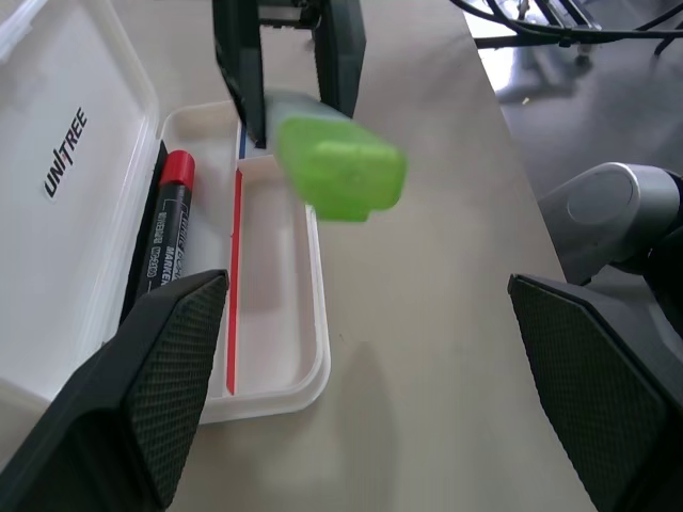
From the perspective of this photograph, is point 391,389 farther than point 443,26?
No

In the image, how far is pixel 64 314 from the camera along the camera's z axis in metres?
0.15

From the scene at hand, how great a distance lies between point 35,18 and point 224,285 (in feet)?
0.51

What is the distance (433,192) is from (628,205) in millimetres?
219

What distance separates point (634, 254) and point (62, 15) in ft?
1.44

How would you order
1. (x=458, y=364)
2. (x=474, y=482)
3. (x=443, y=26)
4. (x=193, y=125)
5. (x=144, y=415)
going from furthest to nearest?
(x=443, y=26) → (x=193, y=125) → (x=458, y=364) → (x=474, y=482) → (x=144, y=415)

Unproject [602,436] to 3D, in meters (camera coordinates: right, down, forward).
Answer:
(0.042, 0.029, 0.067)

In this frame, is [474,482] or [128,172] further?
[128,172]

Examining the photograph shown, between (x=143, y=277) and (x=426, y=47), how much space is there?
27.9 centimetres

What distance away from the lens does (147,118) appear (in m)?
0.26

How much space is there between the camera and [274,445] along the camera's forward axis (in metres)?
0.15

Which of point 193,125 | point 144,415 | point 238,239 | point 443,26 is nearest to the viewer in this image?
point 144,415

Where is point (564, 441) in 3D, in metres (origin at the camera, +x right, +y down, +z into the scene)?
(0.042, 0.034, 0.078)

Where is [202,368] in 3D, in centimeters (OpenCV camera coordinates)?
(-2.8, 2.2, 8.5)

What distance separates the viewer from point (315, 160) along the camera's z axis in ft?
0.35

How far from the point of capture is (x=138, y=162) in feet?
0.77

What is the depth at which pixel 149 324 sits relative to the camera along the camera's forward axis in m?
0.07

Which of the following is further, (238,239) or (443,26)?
(443,26)

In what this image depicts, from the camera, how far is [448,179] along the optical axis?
24.2 cm

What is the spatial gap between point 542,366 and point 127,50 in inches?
10.50

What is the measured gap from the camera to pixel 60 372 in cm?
14.3

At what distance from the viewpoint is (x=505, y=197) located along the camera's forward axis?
8.99 inches

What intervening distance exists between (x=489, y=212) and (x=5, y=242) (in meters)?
0.21
